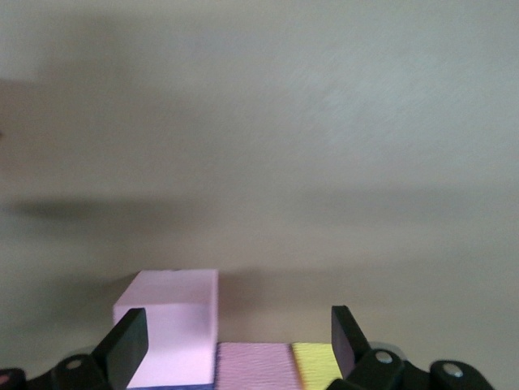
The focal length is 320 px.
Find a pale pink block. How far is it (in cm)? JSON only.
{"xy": [251, 366], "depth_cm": 24.2}
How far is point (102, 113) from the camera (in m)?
0.235
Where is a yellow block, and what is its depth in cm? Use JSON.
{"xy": [318, 367], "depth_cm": 25.1}
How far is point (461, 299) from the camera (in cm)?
28.4
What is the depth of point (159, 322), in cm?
19.8
